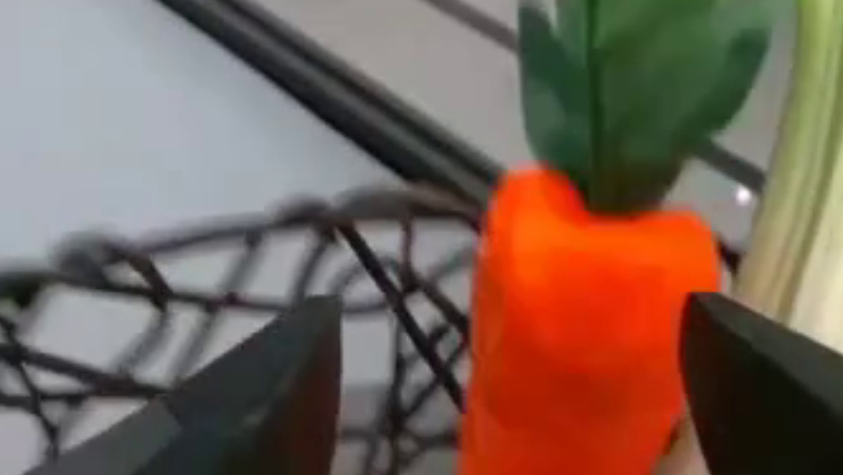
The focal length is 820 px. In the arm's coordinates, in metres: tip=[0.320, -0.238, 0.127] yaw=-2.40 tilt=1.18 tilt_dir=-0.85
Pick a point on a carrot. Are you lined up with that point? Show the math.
Carrot: at (567, 361)
Where the gripper would land if lowered straight down: (481, 447)
Error right in the image ≈ 0.010 m
Error up in the image ≈ 0.004 m
Image right, in the arm's axes = (cos(yaw), sin(yaw)) = (cos(-2.40), sin(-2.40)) = (-0.737, -0.675)
Image up, in the arm's axes = (-sin(yaw), cos(yaw)) = (0.675, -0.737)
Move = error right × image right + error up × image up = 0.010 × (-0.737, -0.675) + 0.004 × (0.675, -0.737) = (-0.005, -0.010) m
New position = tip + move = (0.320, -0.238) + (-0.005, -0.010) = (0.315, -0.248) m
Distance to move = √((-0.005)² + (-0.010)²) = 0.011 m
Lined up (within 0.02 m)? 0.011 < 0.02, so yes
